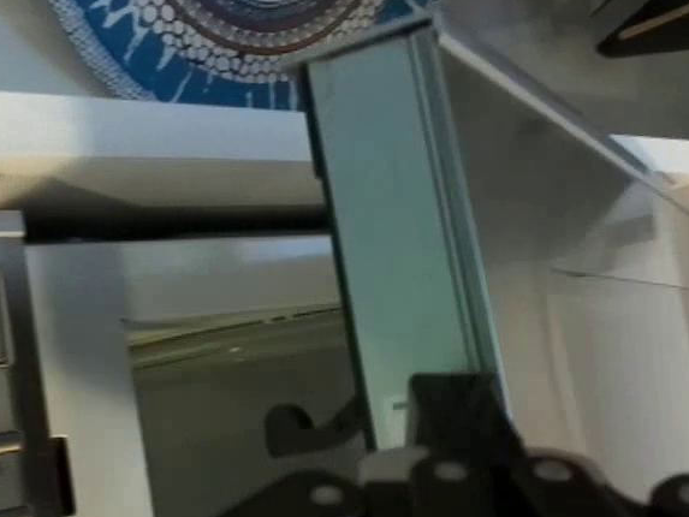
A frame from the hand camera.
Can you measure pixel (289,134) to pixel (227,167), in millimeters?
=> 29 mm
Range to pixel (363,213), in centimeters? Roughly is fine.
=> 17 cm
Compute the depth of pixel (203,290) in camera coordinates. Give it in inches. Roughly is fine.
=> 12 in
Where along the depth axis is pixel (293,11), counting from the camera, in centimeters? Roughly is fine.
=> 79 cm
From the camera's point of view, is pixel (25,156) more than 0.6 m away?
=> no
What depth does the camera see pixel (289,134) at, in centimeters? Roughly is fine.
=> 32 cm
